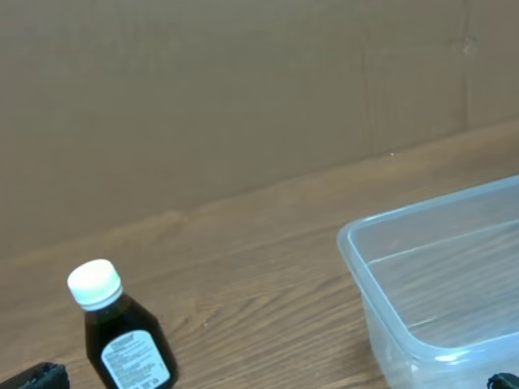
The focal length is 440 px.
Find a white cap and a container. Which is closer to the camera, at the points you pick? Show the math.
White cap: pixel (93, 279), depth ≈ 27.6 cm
Container: pixel (495, 293), depth ≈ 34.0 cm
Comparison: 27.6 < 34.0
Closer to the camera: white cap
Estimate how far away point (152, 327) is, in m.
0.31
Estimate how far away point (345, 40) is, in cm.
54.7
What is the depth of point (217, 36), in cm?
51.9
